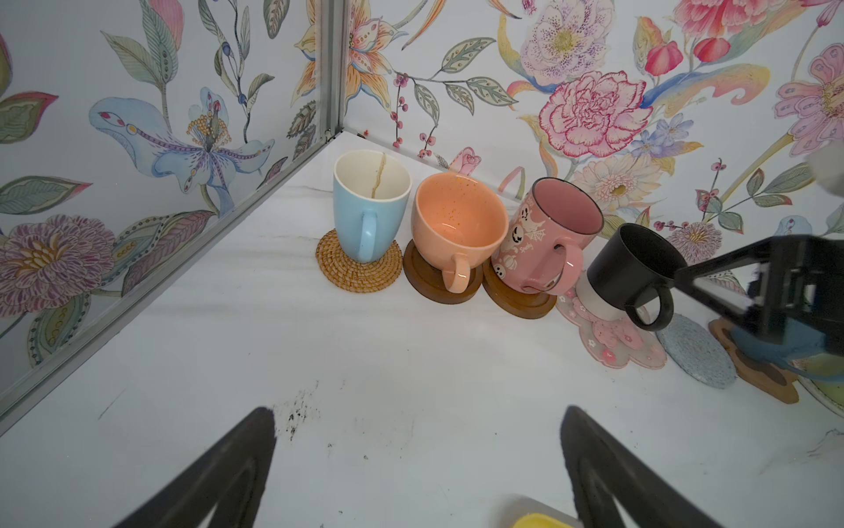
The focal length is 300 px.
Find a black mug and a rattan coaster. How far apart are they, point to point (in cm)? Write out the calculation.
Black mug: pixel (631, 270), depth ≈ 34.8 cm
Rattan coaster: pixel (358, 277), depth ≈ 35.2 cm
Difference across the image ≈ 32.2 cm
Depth difference = 35.2 − 34.8 = 0.4 cm
Straight-line distance = √(difference across the image² + depth difference²) = √(32.2² + 0.4²) = 32.2 cm
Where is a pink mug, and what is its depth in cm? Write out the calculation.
Position in the image: (540, 232)
Edges: (511, 220), (582, 257)
Size in the image = √((582 − 511)² + (257 − 220)²) = 80 px
Physical size ≈ 8.9 cm
Distance from the camera = focal length × physical size ÷ size in the image = 300 × 8.9 ÷ 80 = 33.4 cm
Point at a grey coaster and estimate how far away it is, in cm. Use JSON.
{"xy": [690, 343], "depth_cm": 42.0}
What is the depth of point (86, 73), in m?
0.23
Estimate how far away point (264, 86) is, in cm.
41.8
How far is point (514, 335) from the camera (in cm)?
36.2
